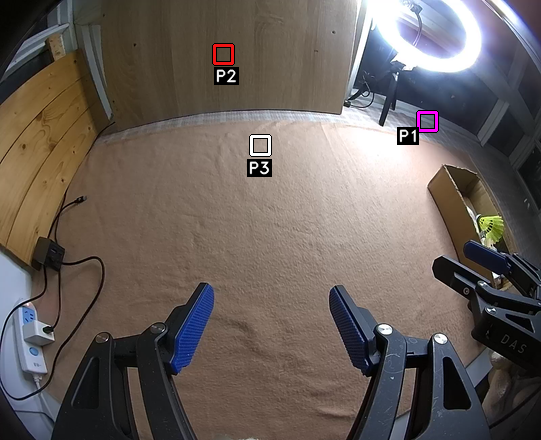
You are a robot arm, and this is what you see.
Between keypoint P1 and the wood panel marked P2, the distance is 71.0 centimeters.
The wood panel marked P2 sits 29.2 centimeters from the camera.
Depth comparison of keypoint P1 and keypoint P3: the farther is keypoint P1.
